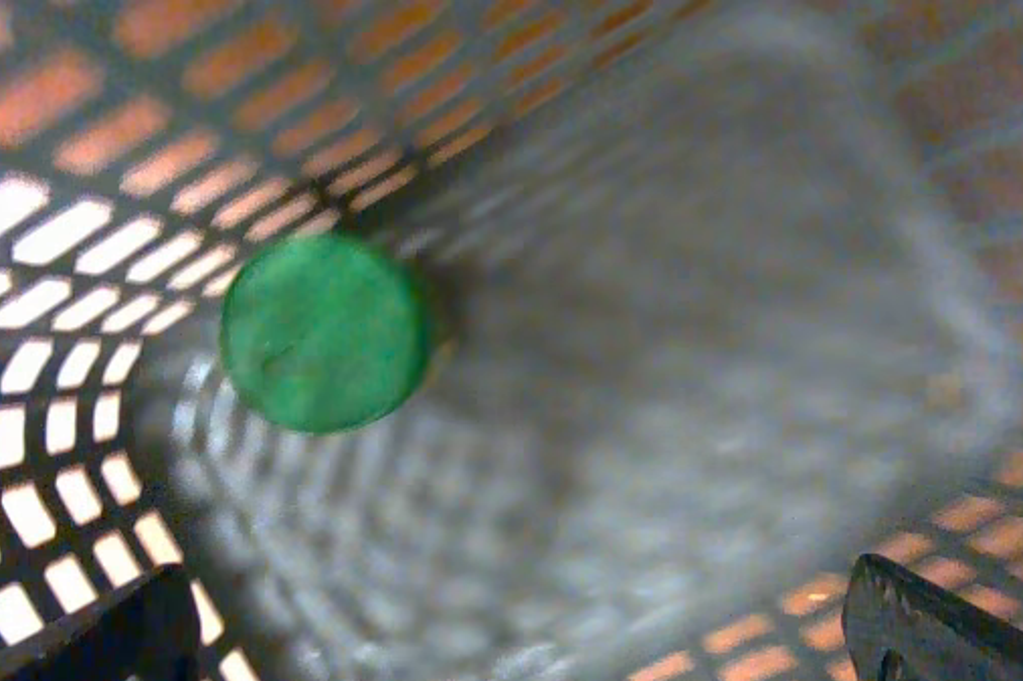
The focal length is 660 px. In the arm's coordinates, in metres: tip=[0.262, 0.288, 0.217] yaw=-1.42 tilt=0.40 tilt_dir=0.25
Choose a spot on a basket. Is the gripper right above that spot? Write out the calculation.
Basket: pixel (126, 138)
Going straight down, the gripper lands at: (542, 415)
Gap right in the image ≈ -0.102 m
Gap up in the image ≈ 0.086 m
Image right, in the arm's axes = (cos(yaw), sin(yaw)) = (cos(-1.42), sin(-1.42)) = (0.150, -0.989)
Image up, in the arm's axes = (-sin(yaw), cos(yaw)) = (0.989, 0.150)
Move = gap right · image right + gap up · image up = -0.102 · (0.150, -0.989) + 0.086 · (0.989, 0.150) = (0.070, 0.114) m
New position = tip + move = (0.262, 0.288) + (0.070, 0.114) = (0.332, 0.402) m
Length of the move = √(0.070² + 0.114²) = 0.134 m
Lined up (within 0.02 m)? 0.134 ≥ 0.02, so no
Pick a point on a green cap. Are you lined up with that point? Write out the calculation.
Green cap: pixel (328, 326)
Going straight down, the gripper lands at: (542, 415)
Gap right in the image ≈ -0.068 m
Gap up in the image ≈ 0.040 m
Image right, in the arm's axes = (cos(yaw), sin(yaw)) = (cos(-1.42), sin(-1.42)) = (0.150, -0.989)
Image up, in the arm's axes = (-sin(yaw), cos(yaw)) = (0.989, 0.150)
Move = gap right · image right + gap up · image up = -0.068 · (0.150, -0.989) + 0.040 · (0.989, 0.150) = (0.029, 0.073) m
New position = tip + move = (0.262, 0.288) + (0.029, 0.073) = (0.291, 0.361) m
Length of the move = √(0.029² + 0.073²) = 0.079 m
Lined up (within 0.02 m)? 0.079 ≥ 0.02, so no
